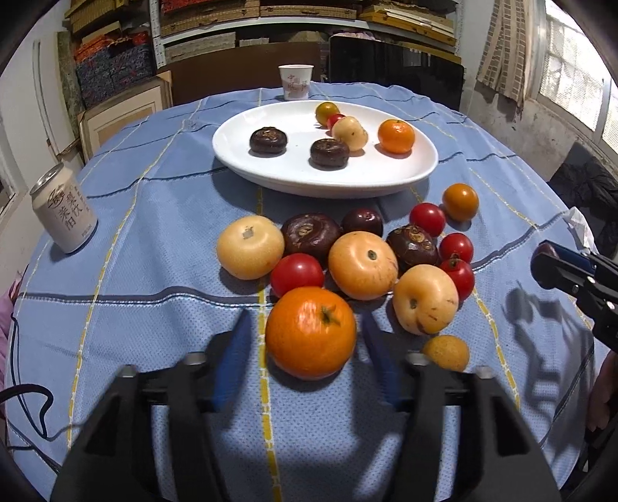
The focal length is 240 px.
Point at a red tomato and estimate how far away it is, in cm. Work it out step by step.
Pixel: (299, 269)
Edges: (271, 279), (321, 266)
Size in pixels = √((321 − 271)² + (279 − 266)²) = 52 px
True size ≈ 3.0 cm
Depth = focal length × true size / size in pixels = 240 × 3.0 / 52 = 13.8 cm
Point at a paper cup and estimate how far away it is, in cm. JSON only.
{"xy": [294, 75], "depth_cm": 38.7}
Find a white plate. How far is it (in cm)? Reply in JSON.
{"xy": [374, 173], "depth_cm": 22.8}
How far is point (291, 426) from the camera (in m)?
0.098
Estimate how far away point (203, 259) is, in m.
0.166
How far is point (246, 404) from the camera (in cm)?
10.4
